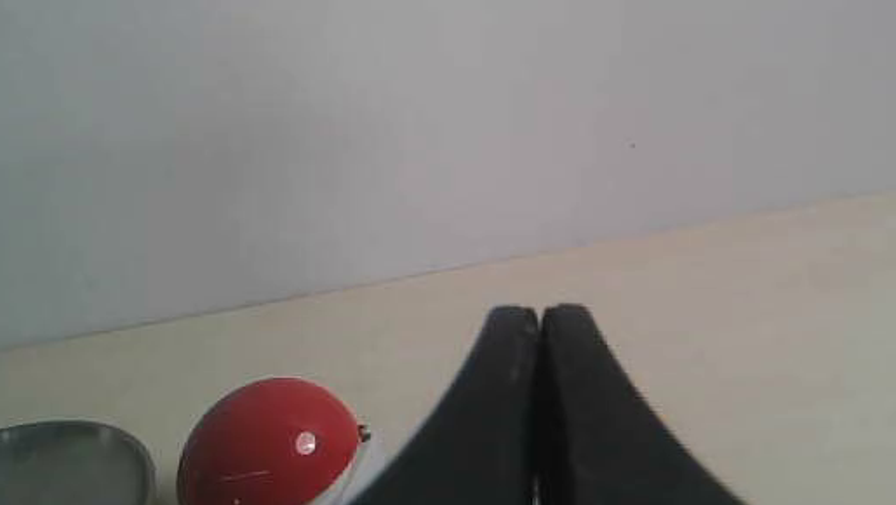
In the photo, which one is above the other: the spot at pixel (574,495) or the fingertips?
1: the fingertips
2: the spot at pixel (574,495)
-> 1
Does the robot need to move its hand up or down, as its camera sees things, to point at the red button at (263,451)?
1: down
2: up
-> 1
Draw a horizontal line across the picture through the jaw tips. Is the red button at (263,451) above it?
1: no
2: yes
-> 1
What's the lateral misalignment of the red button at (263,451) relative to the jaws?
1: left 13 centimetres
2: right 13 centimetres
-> 1
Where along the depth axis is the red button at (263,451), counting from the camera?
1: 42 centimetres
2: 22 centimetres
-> 1
